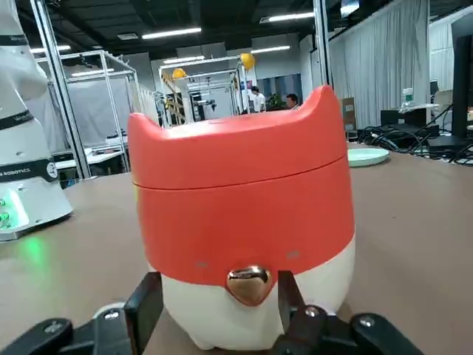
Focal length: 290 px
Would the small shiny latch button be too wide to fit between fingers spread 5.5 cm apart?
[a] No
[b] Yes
[a] No

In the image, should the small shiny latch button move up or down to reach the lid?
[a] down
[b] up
[b] up

